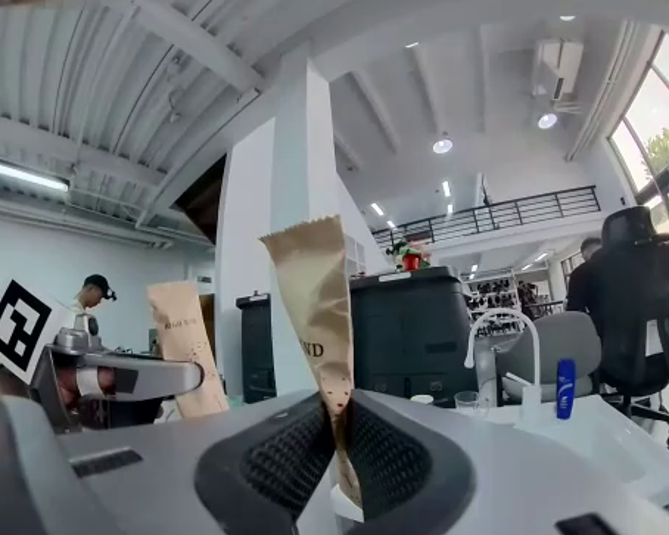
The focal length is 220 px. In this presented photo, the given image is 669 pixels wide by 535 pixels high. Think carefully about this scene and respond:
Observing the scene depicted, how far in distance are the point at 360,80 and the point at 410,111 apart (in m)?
1.503

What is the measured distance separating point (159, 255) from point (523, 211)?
27.072 feet

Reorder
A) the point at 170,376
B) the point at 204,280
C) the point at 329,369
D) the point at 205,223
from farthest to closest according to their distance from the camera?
the point at 204,280 → the point at 205,223 → the point at 170,376 → the point at 329,369

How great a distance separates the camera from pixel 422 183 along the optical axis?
599.8cm

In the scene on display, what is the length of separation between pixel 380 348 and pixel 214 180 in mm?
2441

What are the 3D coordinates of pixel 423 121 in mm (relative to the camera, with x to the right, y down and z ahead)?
(2244, -3796, 4943)

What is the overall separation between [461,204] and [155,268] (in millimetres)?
7610

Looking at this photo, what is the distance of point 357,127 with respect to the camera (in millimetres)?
5306

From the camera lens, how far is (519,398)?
2.313ft

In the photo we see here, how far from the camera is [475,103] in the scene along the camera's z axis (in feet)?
13.455

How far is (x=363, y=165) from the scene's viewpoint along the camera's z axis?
663.6 centimetres

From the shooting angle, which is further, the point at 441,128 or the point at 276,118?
the point at 441,128

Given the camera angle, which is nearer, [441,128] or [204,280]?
[204,280]

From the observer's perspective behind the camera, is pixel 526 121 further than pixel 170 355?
Yes

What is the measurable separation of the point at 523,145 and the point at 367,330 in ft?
23.241

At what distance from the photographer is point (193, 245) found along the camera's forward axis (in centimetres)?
396.2

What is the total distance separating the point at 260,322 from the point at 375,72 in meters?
5.244

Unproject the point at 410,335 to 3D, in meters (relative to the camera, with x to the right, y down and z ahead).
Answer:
(0.310, 0.277, 0.854)

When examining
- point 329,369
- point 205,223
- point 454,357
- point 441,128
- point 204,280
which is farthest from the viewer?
point 441,128

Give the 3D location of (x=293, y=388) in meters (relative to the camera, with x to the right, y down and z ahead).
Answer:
(-0.151, 0.437, 0.739)

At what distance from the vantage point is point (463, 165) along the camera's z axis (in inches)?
211.73

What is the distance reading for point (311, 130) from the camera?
0.949 m

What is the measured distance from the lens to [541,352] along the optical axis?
1.993 ft
